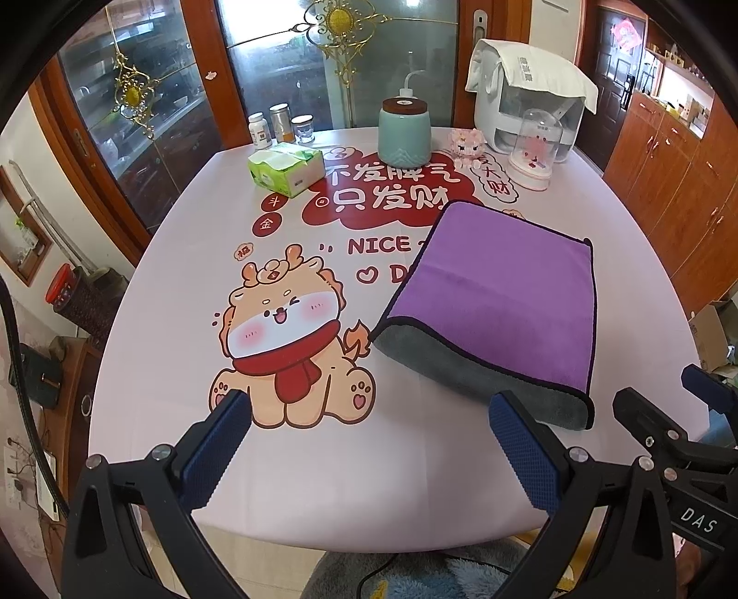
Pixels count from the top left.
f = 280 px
Question: What depth does the camera see point (168, 155) at (centimeters)?
Answer: Approx. 120.6cm

Question: What depth does the camera see point (455, 208) at (centimeters)?
Answer: Approx. 44.8cm

Question: What depth does the camera see point (495, 388) at (centimeters)?
Answer: Approx. 28.3cm

Question: What depth does the camera see point (456, 415) at (centimeters)?
Answer: Approx. 28.6cm

